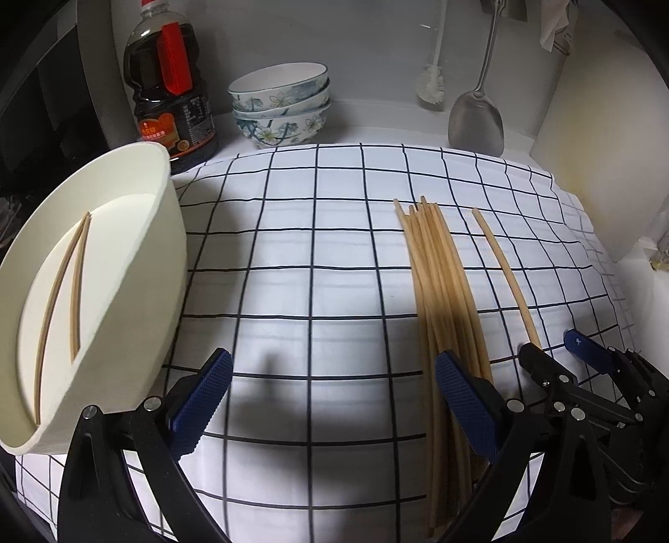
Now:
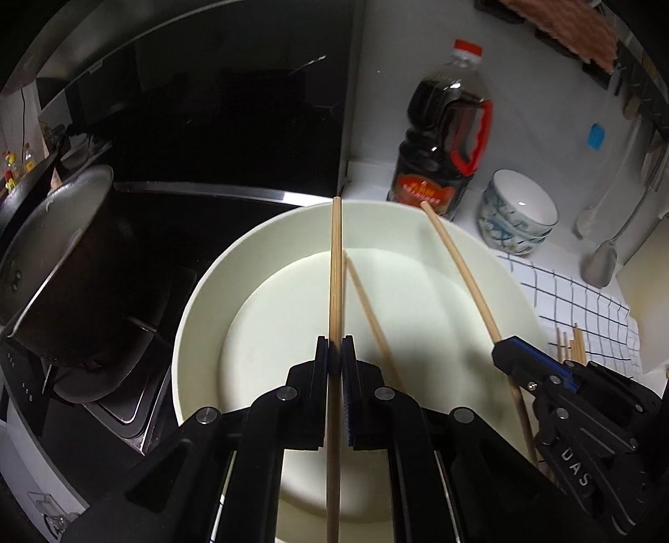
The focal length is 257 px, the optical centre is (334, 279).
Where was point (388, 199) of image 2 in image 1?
hidden
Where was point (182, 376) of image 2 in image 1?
out of view
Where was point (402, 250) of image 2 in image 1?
[124, 190]
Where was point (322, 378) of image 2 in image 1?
on the gripper
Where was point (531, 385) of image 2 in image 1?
on the gripper
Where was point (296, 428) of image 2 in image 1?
on the gripper
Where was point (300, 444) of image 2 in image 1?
on the gripper
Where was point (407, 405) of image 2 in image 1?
on the gripper
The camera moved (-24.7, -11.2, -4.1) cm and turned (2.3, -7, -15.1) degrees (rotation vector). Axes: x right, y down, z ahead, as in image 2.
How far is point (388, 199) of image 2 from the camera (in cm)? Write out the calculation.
Same point in image 1: hidden, so can't triangulate
Estimated depth ≈ 35.0 cm
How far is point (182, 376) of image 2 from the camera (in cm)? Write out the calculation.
Same point in image 1: out of view, so can't triangulate
Estimated depth ≈ 13.7 cm
